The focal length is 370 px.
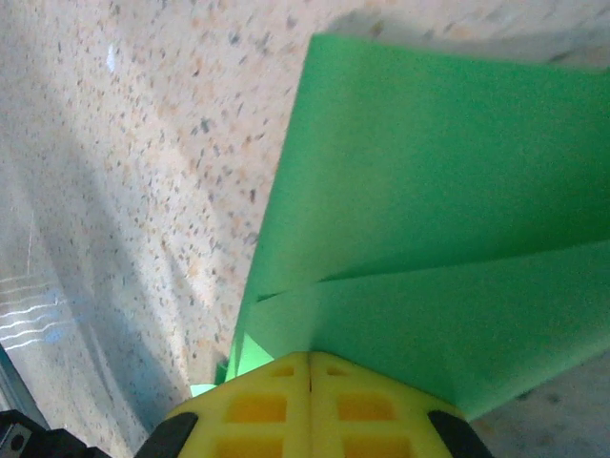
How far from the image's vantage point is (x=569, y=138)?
53 millimetres

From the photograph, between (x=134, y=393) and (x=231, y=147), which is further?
(x=134, y=393)

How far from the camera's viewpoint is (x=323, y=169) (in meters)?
0.083

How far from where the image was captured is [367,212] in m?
0.079

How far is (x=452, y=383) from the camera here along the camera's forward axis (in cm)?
6.8

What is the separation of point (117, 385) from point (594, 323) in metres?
0.215

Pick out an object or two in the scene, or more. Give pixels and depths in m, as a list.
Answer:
- folded paper (429, 210): 0.069 m

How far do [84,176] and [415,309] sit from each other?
184 mm

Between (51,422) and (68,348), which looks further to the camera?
(51,422)

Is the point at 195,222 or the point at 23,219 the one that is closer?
the point at 195,222

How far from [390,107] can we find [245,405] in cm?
6.3

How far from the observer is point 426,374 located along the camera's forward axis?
0.235ft

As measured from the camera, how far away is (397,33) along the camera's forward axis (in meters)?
0.069

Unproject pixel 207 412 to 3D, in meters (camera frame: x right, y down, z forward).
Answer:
(-0.017, 0.031, 0.064)

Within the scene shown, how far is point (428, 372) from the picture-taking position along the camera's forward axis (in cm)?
7.1

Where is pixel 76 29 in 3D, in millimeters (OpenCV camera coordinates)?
(-107, -94, 171)

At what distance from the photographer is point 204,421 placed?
61 mm

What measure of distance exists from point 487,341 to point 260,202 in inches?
2.49
